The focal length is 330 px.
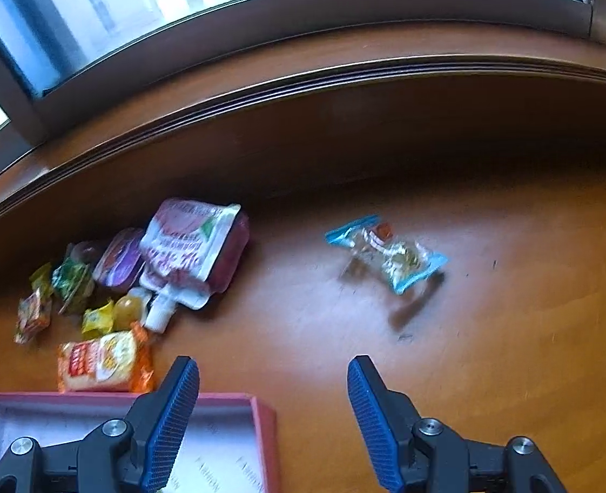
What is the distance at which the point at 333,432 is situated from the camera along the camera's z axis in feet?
0.556

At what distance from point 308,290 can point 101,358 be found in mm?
161

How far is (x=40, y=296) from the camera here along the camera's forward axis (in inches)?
10.11

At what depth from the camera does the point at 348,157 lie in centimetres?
26.6

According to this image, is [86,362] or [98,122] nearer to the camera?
[86,362]

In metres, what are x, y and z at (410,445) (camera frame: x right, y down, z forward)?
(0.027, 0.048, 0.068)

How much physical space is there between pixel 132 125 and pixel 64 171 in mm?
76

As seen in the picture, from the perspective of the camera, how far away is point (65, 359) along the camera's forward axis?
0.219 metres

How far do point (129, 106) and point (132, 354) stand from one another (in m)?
0.234

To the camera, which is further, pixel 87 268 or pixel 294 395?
pixel 87 268

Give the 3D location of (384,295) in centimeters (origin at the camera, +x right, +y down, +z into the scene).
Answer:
(5.5, 3.2, 21.8)

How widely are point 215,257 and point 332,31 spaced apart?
9.36 inches

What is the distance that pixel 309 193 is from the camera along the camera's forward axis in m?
0.290

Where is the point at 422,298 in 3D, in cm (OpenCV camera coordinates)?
(7.9, 3.3, 21.0)

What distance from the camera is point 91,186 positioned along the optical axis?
25.3 centimetres

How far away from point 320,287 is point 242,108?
13.9 cm

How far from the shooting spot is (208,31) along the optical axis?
0.882 ft

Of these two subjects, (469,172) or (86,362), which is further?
(469,172)

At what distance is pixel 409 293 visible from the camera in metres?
0.214

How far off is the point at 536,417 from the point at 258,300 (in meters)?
0.204

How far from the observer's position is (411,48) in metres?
0.219
